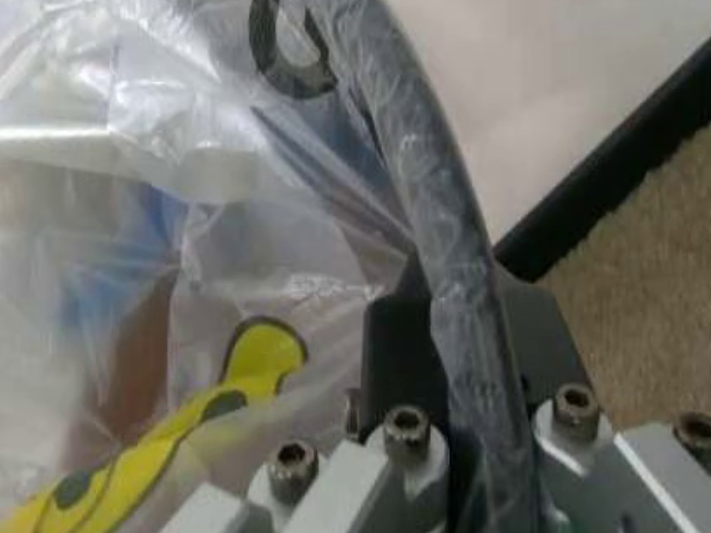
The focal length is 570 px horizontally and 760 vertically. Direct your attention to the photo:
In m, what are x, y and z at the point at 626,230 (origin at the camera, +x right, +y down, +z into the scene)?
(0.226, -0.022, 0.457)

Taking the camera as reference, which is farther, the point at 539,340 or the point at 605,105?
the point at 605,105

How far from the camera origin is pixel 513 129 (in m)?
0.434

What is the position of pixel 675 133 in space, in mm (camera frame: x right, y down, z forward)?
(261, -81, 445)

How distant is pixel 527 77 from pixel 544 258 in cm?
12.9

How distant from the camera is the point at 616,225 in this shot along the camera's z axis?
18.32 inches

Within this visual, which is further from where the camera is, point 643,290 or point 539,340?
point 643,290

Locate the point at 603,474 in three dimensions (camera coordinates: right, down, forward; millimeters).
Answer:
(35, 22, 78)

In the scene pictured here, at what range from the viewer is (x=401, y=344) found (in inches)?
4.12

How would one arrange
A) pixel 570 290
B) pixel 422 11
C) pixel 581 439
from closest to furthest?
1. pixel 581 439
2. pixel 422 11
3. pixel 570 290

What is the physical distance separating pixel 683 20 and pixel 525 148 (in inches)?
5.33

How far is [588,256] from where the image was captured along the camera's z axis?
0.472 metres

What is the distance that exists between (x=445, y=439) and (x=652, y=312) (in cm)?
38.7

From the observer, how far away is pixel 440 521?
0.282 ft

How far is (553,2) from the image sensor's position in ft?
1.292

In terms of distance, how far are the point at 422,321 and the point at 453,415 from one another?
0.020 meters

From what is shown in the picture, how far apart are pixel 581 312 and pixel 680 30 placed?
0.587 feet

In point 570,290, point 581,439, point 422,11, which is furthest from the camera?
point 570,290

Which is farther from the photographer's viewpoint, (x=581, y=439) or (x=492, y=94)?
(x=492, y=94)

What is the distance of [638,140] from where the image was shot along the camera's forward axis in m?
0.446

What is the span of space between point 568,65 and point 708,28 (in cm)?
11.2

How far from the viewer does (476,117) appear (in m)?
0.425

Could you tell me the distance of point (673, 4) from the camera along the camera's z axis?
0.405 m
